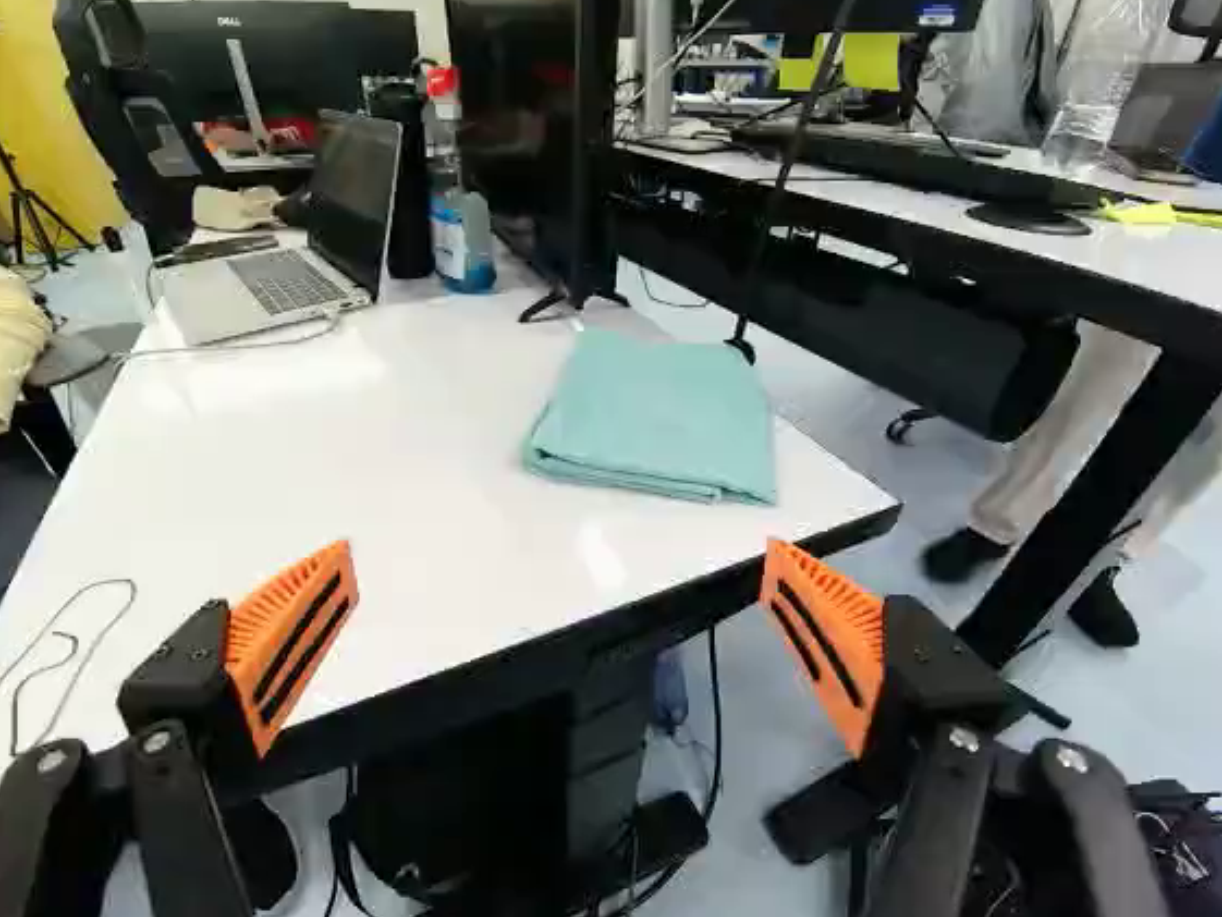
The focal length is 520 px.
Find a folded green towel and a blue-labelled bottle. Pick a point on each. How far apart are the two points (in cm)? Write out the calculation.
Folded green towel: pixel (658, 414), depth: about 45.3 cm
Blue-labelled bottle: pixel (458, 225), depth: about 68.7 cm
Gap across the image: about 33.9 cm
Depth gap = 68.7 - 45.3 = 23.4 cm
Straight-line distance = sqrt(gap across the image^2 + depth gap^2) = sqrt(33.9^2 + 23.4^2) = 41.2 cm
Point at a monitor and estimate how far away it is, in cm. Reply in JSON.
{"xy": [539, 112], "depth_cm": 56.6}
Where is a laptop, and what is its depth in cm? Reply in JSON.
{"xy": [306, 258], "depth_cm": 83.0}
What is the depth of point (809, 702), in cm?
102.7
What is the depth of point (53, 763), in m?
0.10
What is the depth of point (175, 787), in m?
0.09
